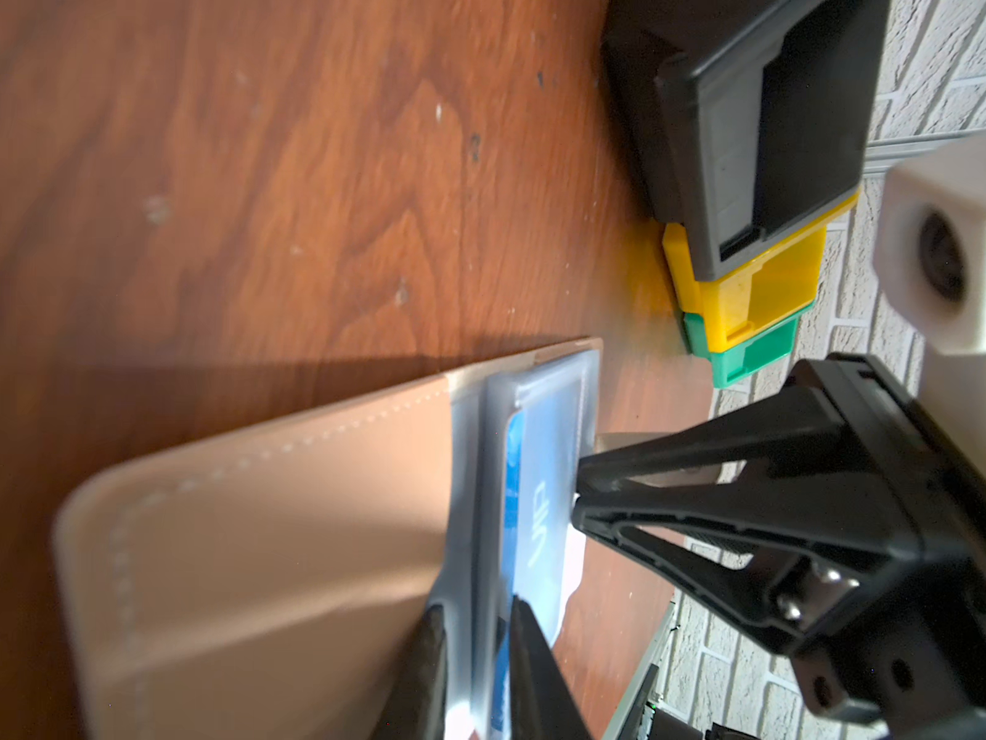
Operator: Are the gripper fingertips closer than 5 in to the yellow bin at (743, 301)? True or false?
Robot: false
